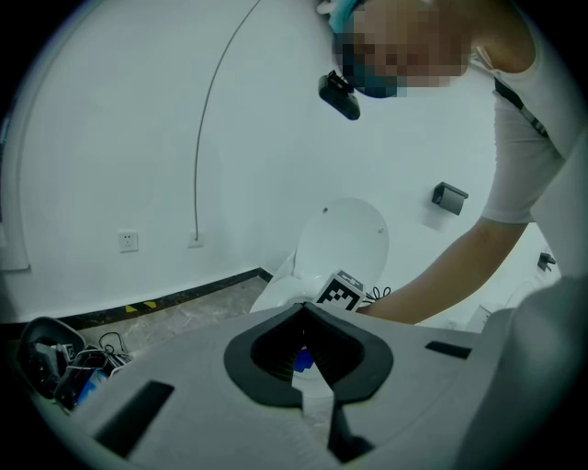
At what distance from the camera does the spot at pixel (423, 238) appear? about 65.0 centimetres
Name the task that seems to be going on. Possibly cleaning or working around a toilet
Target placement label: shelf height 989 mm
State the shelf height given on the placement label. 989 mm
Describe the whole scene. A person in a white top, wearing a head-mounted device, leans over in a white-walled bathroom with a toilet whose lid is up. A black-tipped gripper fills the foreground, and a block with a black-and-white square marker is just beyond it. At the left, a dark container holds cables and other items on the floor.
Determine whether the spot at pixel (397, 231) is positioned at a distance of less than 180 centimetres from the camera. yes
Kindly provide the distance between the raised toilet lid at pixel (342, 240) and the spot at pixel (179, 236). about 78.5 centimetres
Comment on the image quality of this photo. The wide-angle view is evenly lit but slightly soft, with dark curved corners and a pixelated face.
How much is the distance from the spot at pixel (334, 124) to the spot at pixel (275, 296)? about 112.2 centimetres
